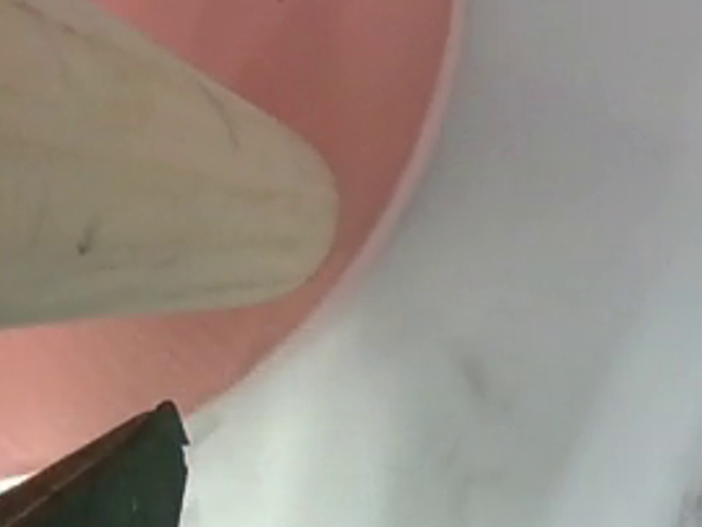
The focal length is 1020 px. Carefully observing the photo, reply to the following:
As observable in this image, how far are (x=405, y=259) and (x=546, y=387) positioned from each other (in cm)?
3.6

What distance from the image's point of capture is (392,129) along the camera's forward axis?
19.0 cm

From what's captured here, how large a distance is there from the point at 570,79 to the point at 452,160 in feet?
0.088

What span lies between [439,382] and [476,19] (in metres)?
0.069

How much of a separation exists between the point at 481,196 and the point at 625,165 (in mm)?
28

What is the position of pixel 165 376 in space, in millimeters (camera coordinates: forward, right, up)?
(188, -33, -20)

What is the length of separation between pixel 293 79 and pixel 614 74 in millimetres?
60

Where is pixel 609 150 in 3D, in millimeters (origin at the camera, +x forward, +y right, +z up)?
(188, 49, 21)

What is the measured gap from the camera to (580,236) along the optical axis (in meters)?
0.189

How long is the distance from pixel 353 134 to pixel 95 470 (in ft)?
0.296

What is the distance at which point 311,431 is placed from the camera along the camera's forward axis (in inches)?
7.75

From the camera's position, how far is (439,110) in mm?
191

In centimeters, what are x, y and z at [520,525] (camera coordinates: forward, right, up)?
(19.0, 3.2, -5.0)

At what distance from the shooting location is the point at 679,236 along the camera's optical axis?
18.5 centimetres

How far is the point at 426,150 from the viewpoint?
0.627ft

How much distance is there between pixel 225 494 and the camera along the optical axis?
0.654ft

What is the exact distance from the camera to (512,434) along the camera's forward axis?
0.190 meters

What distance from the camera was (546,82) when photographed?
7.47 inches
